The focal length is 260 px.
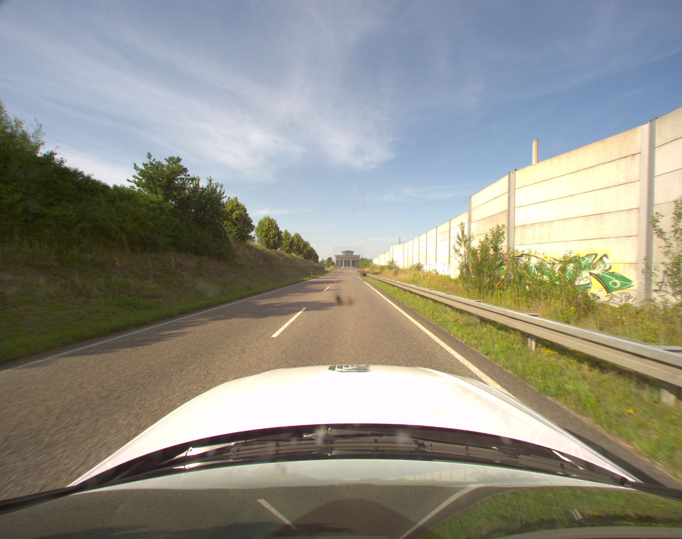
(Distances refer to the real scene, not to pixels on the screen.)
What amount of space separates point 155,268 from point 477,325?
54.6ft

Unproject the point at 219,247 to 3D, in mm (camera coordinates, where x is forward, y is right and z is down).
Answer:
(23116, -11465, -1809)

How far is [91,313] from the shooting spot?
853 cm

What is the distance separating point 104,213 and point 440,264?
101 feet

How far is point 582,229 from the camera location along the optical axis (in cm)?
1101

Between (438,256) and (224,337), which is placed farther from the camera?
(438,256)

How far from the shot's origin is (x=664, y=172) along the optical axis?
8.70 meters

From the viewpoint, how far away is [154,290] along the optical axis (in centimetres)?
1241

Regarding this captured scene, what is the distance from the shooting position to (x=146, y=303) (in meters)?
10.8

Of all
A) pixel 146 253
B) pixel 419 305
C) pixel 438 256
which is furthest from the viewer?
pixel 438 256

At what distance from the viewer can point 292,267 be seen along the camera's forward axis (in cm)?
5168

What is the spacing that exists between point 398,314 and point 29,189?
1654 cm

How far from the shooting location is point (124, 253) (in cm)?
1381

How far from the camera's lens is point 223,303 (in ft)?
37.5

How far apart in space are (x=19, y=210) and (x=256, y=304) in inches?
364

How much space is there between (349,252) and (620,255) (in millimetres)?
32864

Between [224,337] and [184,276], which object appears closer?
[224,337]

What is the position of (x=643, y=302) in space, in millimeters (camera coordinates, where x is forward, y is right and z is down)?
(7321, 8533, 981)

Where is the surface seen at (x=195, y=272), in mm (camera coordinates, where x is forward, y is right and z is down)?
(17738, -10421, 326)

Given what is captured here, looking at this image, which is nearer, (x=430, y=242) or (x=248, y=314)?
(x=248, y=314)

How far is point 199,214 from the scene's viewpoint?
21.9 metres

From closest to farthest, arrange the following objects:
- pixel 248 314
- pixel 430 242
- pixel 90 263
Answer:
1. pixel 248 314
2. pixel 90 263
3. pixel 430 242

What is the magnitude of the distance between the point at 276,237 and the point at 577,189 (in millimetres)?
45482
